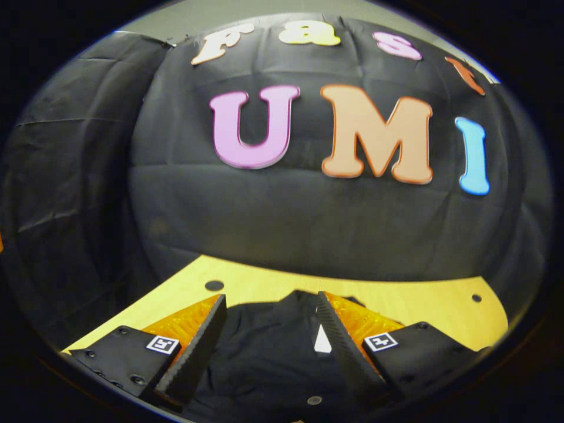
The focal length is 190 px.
How far is the pale wooden table at pixel x=414, y=302 from me, looking through this camera?
A. 0.280 meters B. 0.396 meters C. 0.792 meters D. 0.560 meters
-> B
Check which of the surface at x=233, y=143 and the black garment at pixel x=268, y=358 is farther from the camera.
A. the surface at x=233, y=143 B. the black garment at pixel x=268, y=358
-> A
Need to know the nearer one: the surface at x=153, y=196 or the surface at x=416, y=305.
A. the surface at x=416, y=305 B. the surface at x=153, y=196
-> A
what depth is the surface at x=349, y=268 at
A. 2.251 meters B. 1.448 meters C. 0.599 meters D. 0.931 meters
-> C
Estimate depth: the surface at x=148, y=283.
A. 0.801 meters B. 1.300 meters
-> A
How much distance separates the camera from the surface at x=309, y=227?
A. 0.381 meters B. 0.596 meters
-> B
